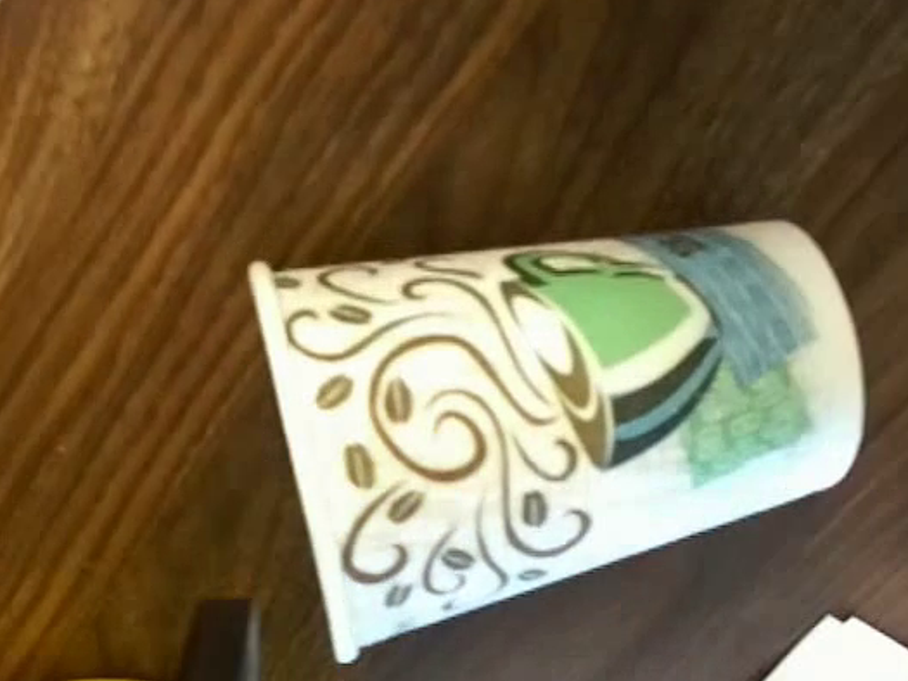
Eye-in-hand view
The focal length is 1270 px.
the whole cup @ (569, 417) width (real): 6.0 cm
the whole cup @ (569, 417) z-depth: 21.6 cm
